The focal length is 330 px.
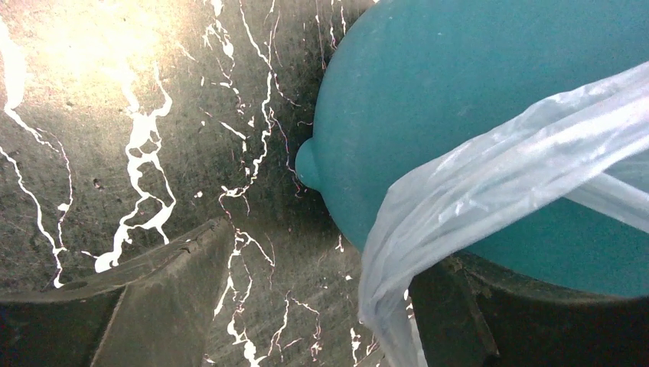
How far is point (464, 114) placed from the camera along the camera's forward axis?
117mm

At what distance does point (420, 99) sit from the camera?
13.0cm

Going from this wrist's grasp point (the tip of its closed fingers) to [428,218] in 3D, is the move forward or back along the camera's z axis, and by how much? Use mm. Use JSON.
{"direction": "back", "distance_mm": 50}

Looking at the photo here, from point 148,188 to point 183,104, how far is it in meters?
0.047

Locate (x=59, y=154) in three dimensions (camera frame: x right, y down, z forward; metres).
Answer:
(-0.112, -0.014, 0.141)

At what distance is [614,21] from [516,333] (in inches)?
3.73

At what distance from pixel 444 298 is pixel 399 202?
3.3 cm

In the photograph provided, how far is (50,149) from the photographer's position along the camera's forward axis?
0.139 m

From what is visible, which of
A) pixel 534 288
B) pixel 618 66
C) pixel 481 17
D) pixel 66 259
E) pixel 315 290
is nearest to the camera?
pixel 534 288

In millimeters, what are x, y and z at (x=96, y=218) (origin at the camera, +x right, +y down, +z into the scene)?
(-105, 15, 154)

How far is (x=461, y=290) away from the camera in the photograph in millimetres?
86

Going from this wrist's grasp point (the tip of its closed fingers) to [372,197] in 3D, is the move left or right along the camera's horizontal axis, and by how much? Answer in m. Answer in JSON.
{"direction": "right", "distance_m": 0.027}

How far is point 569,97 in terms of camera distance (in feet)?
0.293

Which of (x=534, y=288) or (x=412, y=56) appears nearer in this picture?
(x=534, y=288)

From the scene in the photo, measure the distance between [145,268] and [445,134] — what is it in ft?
0.351

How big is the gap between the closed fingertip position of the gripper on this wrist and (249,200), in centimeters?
7.0

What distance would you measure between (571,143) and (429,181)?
3.7 cm

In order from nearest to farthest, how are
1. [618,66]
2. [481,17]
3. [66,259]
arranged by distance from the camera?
[618,66], [481,17], [66,259]

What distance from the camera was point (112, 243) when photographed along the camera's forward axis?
0.526 feet

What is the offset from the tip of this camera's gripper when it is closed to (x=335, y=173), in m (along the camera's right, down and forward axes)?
(0.011, -0.025, 0.020)

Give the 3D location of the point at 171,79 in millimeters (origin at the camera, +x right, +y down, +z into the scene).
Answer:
(-74, -54, 165)

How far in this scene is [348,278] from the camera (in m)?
0.282

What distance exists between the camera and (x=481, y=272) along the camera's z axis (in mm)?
85

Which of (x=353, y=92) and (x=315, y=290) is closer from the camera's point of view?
(x=353, y=92)

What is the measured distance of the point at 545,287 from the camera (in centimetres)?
7.4

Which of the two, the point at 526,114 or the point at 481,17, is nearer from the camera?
the point at 526,114
